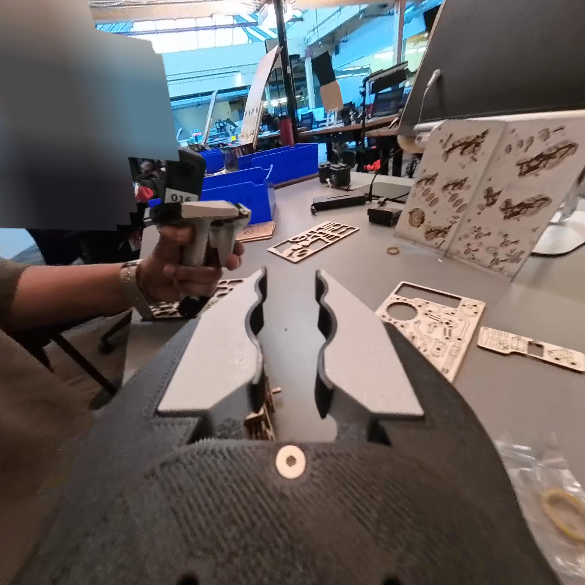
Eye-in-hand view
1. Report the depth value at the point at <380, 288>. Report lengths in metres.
0.320m.
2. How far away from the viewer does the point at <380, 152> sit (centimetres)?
225.9cm.
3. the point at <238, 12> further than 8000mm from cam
No.
